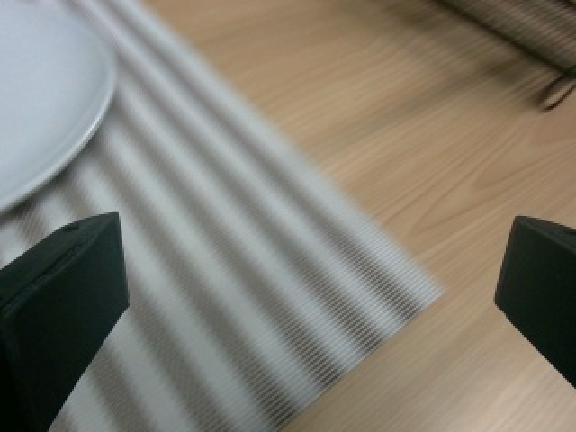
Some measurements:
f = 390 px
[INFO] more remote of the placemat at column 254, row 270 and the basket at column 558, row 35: basket
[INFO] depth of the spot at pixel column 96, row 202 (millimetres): 195
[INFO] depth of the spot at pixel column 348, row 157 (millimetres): 225
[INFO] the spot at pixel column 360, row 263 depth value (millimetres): 187
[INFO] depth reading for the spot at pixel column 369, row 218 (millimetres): 202
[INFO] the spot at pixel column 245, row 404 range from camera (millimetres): 151
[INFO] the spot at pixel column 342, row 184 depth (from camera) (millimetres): 213
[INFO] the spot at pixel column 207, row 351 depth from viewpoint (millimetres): 160
